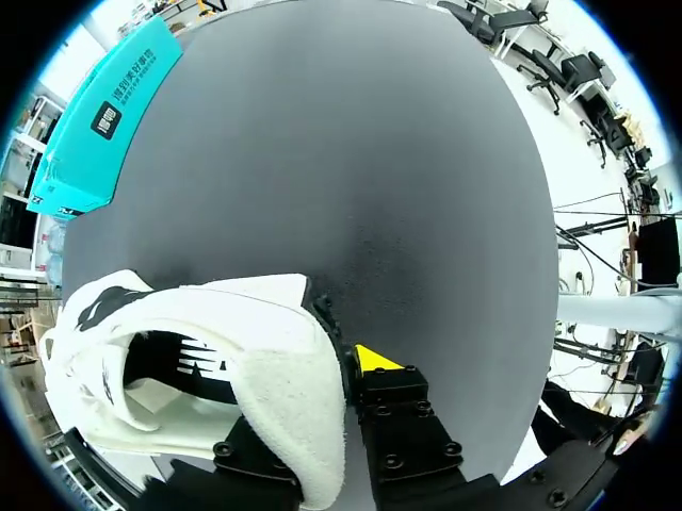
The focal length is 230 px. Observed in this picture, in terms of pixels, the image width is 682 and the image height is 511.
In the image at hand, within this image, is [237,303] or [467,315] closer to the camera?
[237,303]

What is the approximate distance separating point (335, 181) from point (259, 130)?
0.116m

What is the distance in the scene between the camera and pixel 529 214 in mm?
212

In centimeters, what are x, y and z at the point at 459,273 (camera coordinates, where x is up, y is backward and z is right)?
(-1.2, -20.7, 12.4)

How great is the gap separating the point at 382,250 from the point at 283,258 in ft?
0.303

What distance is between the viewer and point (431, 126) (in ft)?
0.723

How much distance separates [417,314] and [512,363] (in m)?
0.161

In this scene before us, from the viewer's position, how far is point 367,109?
0.727 ft

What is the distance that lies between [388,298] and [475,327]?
10.7 cm

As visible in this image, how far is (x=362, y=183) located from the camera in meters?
0.214

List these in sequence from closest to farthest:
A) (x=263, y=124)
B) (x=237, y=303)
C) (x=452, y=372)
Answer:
(x=237, y=303), (x=452, y=372), (x=263, y=124)

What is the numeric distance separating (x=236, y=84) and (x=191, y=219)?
213 mm

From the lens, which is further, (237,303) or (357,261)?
(357,261)

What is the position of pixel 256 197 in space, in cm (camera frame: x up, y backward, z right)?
(6.5, -21.3, -8.4)

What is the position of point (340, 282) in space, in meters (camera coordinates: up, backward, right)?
(-0.020, -0.207, 0.001)

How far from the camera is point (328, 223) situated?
211mm

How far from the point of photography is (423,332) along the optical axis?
0.203 m

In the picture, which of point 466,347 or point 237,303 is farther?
point 466,347

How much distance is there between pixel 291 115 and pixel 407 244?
0.649ft

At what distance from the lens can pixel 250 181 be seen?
214 millimetres

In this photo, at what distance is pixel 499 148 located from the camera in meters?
0.219

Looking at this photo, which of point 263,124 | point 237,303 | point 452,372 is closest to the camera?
point 237,303

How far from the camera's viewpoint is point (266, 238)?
8.25 inches
